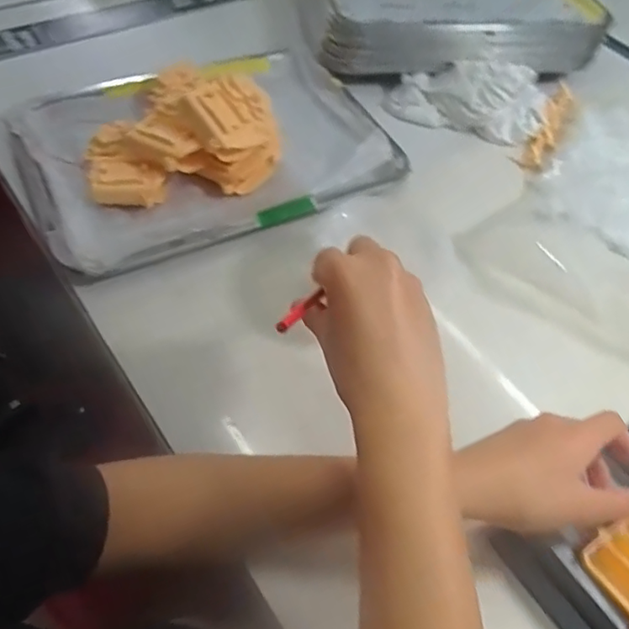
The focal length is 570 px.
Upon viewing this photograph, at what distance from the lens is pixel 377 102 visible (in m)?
0.711

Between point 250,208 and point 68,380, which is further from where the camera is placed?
point 68,380

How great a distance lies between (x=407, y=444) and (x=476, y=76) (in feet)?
1.664

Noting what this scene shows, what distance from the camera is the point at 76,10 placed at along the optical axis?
779 millimetres

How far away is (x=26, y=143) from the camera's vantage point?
1.871ft

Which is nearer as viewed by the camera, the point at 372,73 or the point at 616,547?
the point at 616,547

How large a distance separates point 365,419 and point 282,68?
1.785 feet

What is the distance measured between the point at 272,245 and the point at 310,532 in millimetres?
277

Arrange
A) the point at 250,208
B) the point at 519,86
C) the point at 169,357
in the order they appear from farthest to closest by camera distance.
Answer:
the point at 519,86 → the point at 250,208 → the point at 169,357

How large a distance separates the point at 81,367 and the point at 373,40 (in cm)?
53.1

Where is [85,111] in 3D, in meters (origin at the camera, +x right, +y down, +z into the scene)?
(-0.245, -0.216, 0.628)

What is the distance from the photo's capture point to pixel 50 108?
60.4 centimetres

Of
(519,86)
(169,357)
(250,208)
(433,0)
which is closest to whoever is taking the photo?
(169,357)

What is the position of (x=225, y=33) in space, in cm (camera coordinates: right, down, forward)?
(-12.3, -39.0, 81.7)

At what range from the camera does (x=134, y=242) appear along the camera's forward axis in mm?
507

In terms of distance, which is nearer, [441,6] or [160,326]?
[160,326]

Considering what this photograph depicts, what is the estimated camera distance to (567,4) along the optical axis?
2.435ft

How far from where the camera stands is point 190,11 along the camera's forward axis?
2.631 ft

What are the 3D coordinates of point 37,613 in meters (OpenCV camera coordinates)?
(-0.155, 0.168, 0.318)

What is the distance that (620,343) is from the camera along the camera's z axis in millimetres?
500

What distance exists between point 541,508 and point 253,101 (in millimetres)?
437

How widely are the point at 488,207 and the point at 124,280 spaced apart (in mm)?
362

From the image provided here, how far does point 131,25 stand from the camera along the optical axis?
0.777 m
